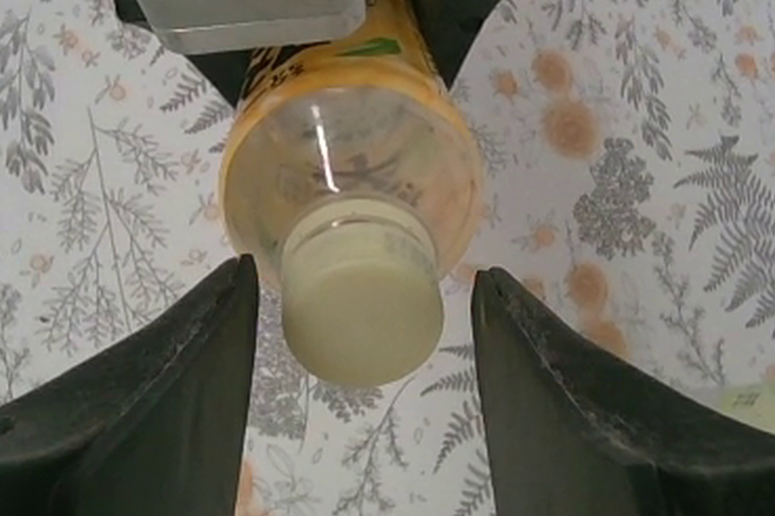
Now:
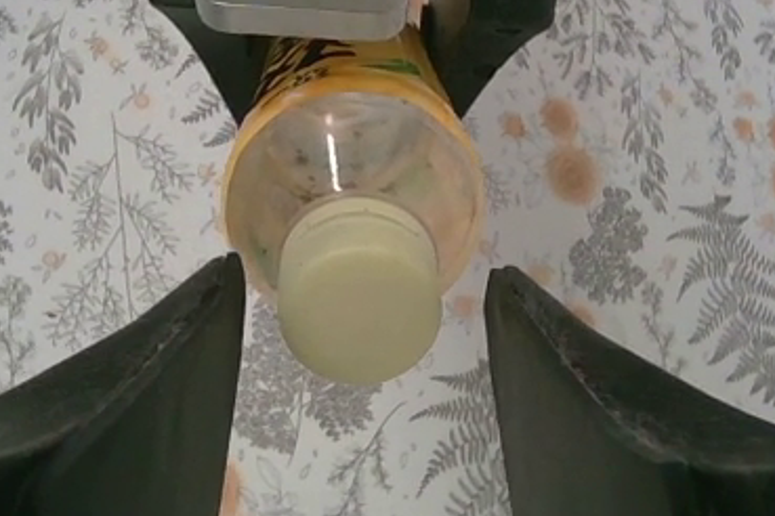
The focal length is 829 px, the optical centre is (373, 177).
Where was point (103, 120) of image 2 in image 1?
[80, 116]
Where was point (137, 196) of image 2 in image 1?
[121, 190]
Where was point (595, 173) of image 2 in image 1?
[594, 124]
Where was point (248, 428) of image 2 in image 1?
[256, 417]
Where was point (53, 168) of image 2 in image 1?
[32, 170]
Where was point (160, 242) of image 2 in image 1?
[149, 235]
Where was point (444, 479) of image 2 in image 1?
[461, 451]
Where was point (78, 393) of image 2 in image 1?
on the gripper
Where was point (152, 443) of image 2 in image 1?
on the gripper
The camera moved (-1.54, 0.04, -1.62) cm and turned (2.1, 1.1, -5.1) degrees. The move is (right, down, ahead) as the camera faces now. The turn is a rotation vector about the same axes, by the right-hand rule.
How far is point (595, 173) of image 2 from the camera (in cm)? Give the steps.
Same point in image 1: (594, 124)
Lens distortion: small
Without the rotation = (594, 124) rotated by (-2.1, -1.1, 5.1) degrees = (579, 174)
Parallax in x = 579 − 595 = -16 px
Pixels from centre = 579 − 373 = 206 px
Depth = (focal length × move right − pixels from centre × move ahead) ÷ parallax = (829 × (-1.54) − 206 × (-1.62)) ÷ (-16) = (-1276.66 − (-333.72)) ÷ (-16) = -942.94 ÷ (-16) = 58.9 cm
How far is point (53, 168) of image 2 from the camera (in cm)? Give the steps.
Same point in image 1: (32, 170)
Lens distortion: small
Without the rotation = (32, 170) rotated by (-2.1, -1.1, 5.1) degrees = (14, 169)
Parallax in x = 14 − 53 = -39 px
Pixels from centre = 14 − 373 = -359 px
Depth = (focal length × move right − pixels from centre × move ahead) ÷ parallax = (829 × (-1.54) − (-359) × (-1.62)) ÷ (-39) = (-1276.66 − 581.58) ÷ (-39) = -1858.24 ÷ (-39) = 47.6 cm
